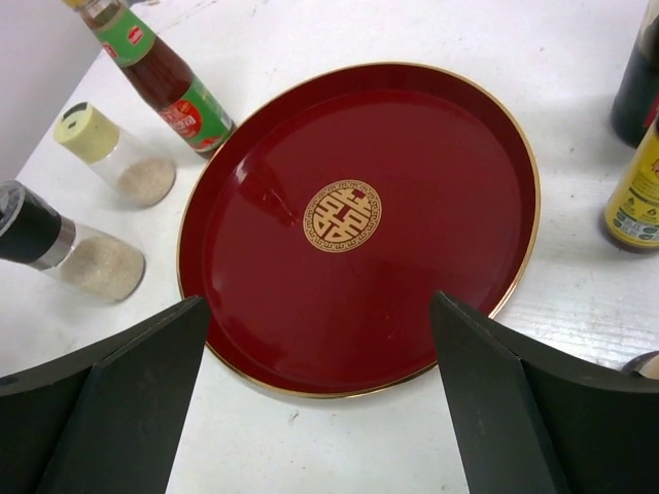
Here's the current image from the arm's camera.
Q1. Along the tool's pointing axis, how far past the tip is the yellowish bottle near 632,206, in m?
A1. 0.080 m in the pointing direction.

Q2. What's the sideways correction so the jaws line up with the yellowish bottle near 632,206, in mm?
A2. 173 mm to the right, approximately.

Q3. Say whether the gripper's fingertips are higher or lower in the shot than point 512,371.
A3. In the shot, the gripper's fingertips appear higher than point 512,371.

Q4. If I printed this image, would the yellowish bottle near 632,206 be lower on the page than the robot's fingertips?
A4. No.

